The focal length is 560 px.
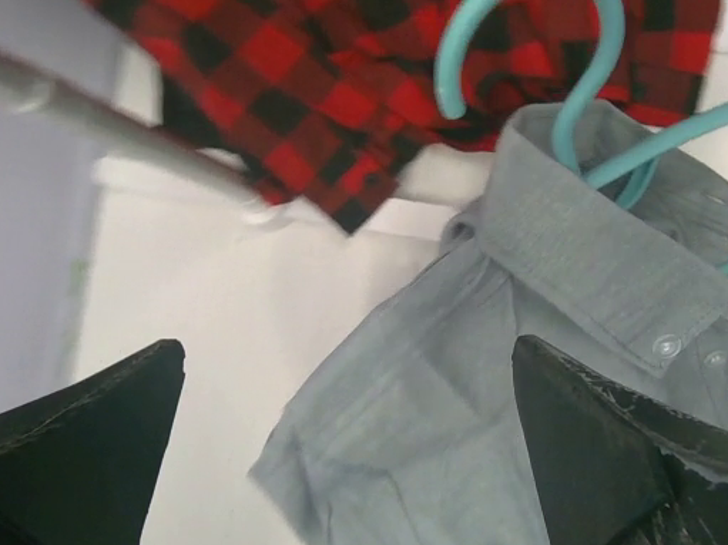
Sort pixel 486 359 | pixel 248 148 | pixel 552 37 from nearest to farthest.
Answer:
pixel 486 359, pixel 552 37, pixel 248 148

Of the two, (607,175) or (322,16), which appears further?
(322,16)

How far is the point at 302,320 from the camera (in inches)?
19.45

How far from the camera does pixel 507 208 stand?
0.201m

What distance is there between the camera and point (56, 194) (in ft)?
1.895

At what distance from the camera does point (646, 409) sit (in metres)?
0.093

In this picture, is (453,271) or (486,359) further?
(486,359)

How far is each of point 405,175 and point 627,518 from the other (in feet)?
1.318

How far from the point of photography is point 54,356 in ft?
1.967

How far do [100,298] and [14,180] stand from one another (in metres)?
0.138

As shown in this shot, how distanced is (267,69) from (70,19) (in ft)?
0.854

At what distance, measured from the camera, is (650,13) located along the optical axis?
39.4cm

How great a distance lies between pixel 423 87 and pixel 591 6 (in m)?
0.135

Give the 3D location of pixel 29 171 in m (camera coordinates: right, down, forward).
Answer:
(-0.329, -0.100, 0.545)

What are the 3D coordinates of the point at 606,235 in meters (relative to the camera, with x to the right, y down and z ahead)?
(0.086, -0.013, 0.195)

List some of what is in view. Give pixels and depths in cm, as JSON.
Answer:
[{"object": "collar", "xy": [599, 254], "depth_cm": 19.7}]

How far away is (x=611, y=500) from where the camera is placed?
0.292ft

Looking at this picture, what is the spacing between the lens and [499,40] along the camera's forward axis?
408 mm
